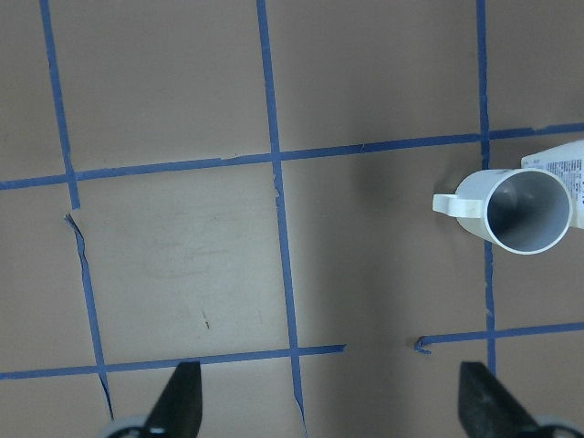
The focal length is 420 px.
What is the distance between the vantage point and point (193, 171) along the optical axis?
0.492m

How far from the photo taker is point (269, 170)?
0.491 meters

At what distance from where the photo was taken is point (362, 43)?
47.1cm

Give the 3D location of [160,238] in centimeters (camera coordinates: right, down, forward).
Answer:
(-16.0, 2.1, 50.3)

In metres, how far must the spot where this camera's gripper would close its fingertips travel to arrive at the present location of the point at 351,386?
0.399

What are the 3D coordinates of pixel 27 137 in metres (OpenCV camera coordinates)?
(-0.308, -0.096, 0.487)

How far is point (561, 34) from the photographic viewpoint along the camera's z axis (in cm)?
46.8

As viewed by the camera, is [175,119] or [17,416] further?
[17,416]

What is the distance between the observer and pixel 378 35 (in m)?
0.469

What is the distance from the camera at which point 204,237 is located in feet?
1.649

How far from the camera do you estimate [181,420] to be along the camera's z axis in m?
0.120

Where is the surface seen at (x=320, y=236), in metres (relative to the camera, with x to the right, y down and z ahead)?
(0.031, 0.019, 0.501)

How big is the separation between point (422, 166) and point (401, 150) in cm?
3.2

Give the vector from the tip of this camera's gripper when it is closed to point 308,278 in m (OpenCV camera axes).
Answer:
(0.005, 0.012, 0.348)

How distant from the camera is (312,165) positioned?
49.0 centimetres

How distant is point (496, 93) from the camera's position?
1.566 ft

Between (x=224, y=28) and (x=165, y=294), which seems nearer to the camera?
(x=224, y=28)

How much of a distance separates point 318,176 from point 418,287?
0.589 feet

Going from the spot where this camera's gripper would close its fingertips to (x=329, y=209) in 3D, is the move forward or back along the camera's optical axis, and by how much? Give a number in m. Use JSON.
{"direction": "forward", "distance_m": 0.336}

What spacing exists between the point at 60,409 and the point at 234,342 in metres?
0.240

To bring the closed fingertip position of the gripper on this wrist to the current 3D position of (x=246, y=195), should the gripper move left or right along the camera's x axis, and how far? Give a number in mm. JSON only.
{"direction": "left", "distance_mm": 68}

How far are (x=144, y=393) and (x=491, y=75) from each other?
0.560 metres

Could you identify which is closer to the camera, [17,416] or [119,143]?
[119,143]

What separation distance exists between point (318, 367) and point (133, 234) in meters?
0.276

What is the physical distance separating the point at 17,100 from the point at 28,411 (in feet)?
1.259
